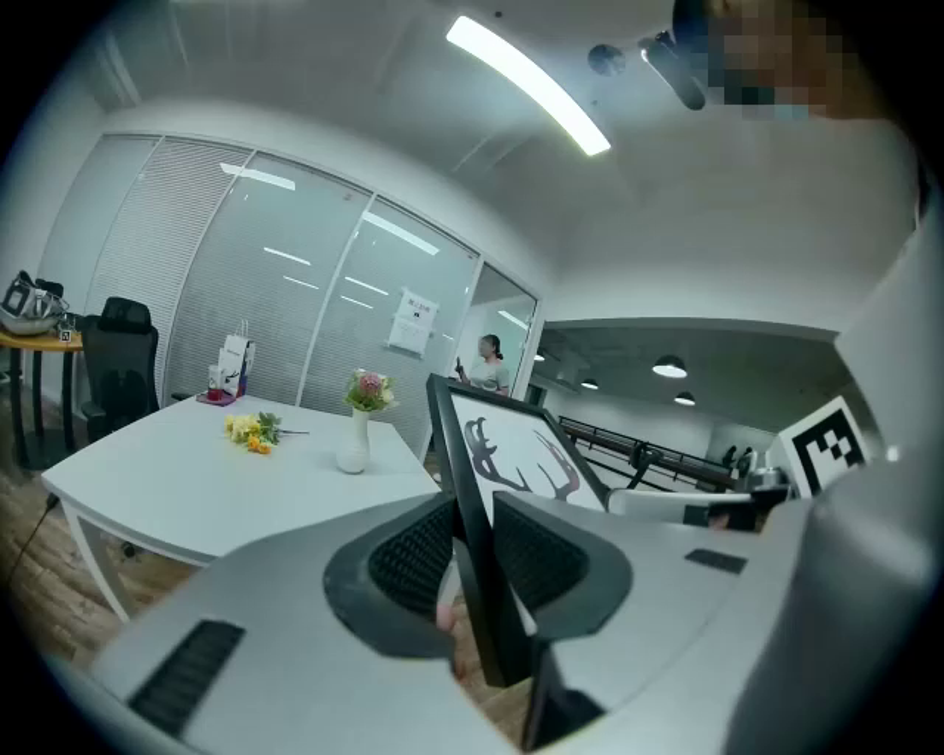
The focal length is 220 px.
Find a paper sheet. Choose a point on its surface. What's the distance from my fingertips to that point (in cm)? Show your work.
Where the fingertips would meet: pixel (485, 482), depth ≈ 11.0 cm
Paper sheet: pixel (416, 322), depth ≈ 183.8 cm
Forward = object depth - fingertip depth = 183.8 - 11.0 = 172.8 cm
Right of the fingertips ≈ -46.5 cm
Down from the fingertips ≈ -55.0 cm
Straight-line distance = √(forward² + right² + down²) = √(172.8² + (-46.5)² + (-55.0)²) = 187.2 cm
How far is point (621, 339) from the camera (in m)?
4.187
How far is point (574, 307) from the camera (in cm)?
238.1
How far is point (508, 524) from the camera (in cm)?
8.9
